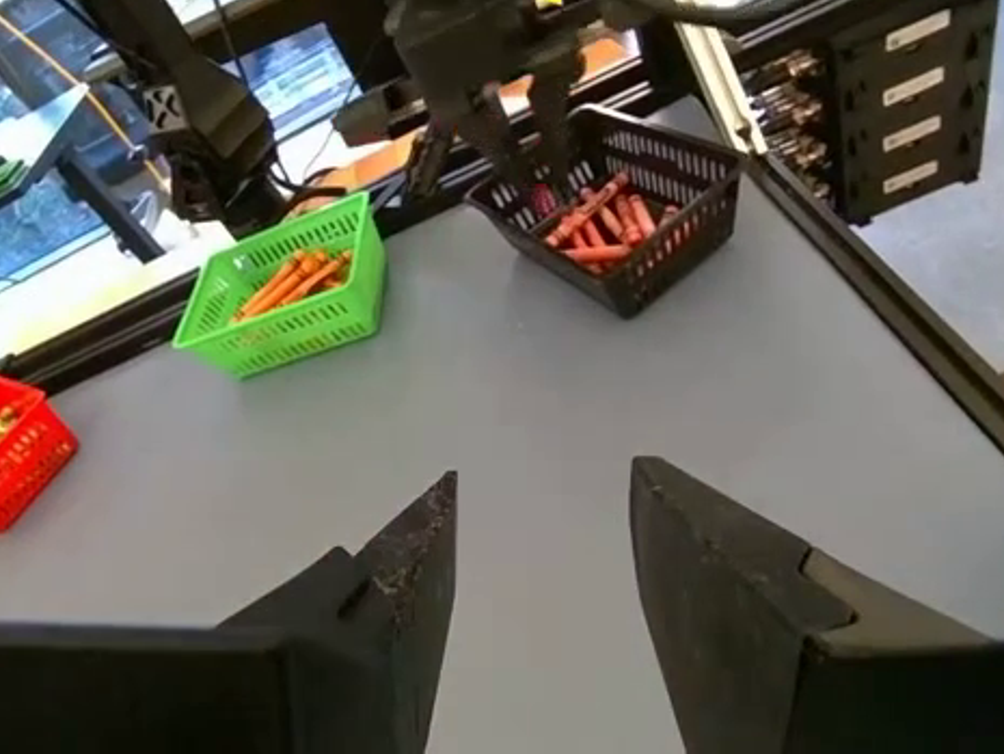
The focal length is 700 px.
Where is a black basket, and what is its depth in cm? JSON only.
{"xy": [681, 169], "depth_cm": 42.7}
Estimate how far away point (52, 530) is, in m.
0.514
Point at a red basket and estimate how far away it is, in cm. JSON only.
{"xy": [9, 476], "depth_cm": 53.5}
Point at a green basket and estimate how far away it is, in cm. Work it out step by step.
Position in the image: (320, 322)
Opposite edges: (177, 329), (383, 257)
Span in the image = √((383 − 177)² + (329 − 257)²) = 218 px
Real span ≈ 16.3 cm
Depth = focal length × real span ÷ span in the image = 700 × 16.3 ÷ 218 = 52.3 cm
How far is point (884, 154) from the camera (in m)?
0.580
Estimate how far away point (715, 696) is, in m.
0.074
